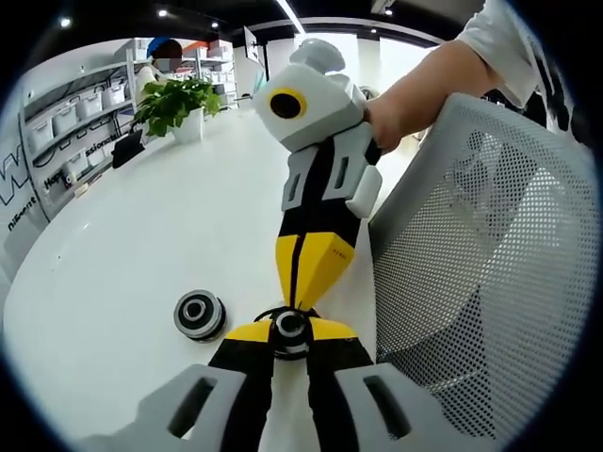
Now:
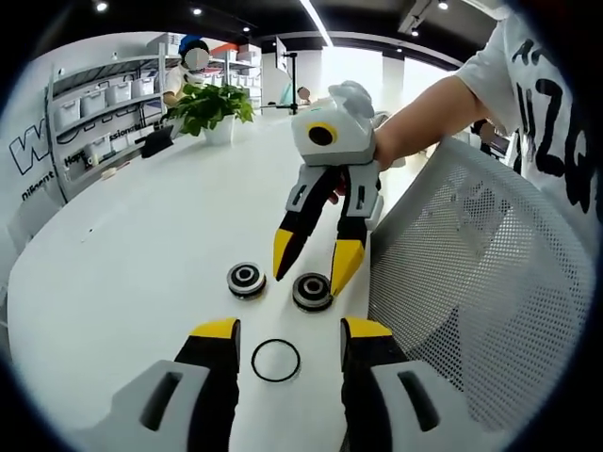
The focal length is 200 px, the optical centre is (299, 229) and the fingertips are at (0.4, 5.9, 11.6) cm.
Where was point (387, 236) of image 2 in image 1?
[391, 226]
